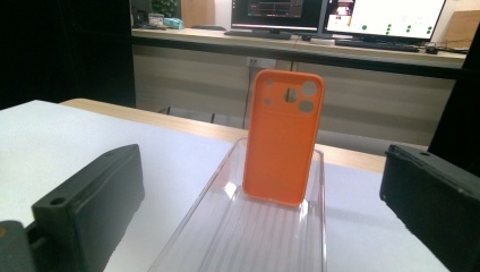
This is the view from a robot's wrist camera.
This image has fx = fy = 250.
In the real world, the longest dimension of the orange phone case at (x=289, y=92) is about 15.3cm.
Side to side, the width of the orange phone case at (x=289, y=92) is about 7.5cm.
